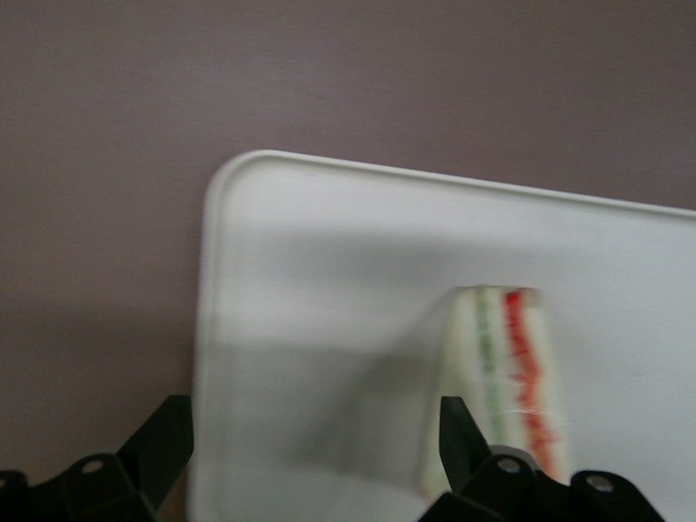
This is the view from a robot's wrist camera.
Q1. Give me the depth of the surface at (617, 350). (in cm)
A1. 27.2 cm

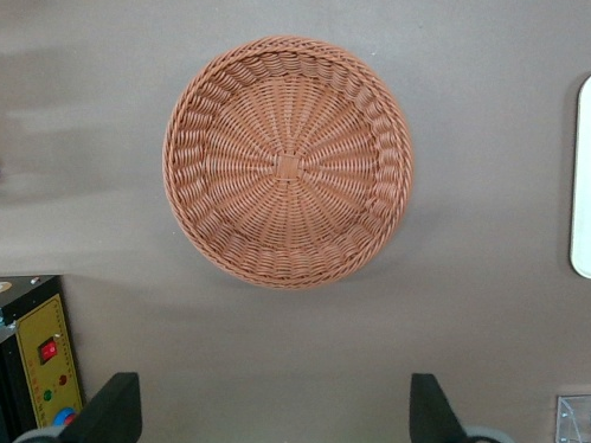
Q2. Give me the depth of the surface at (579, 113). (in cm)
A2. 54.7 cm

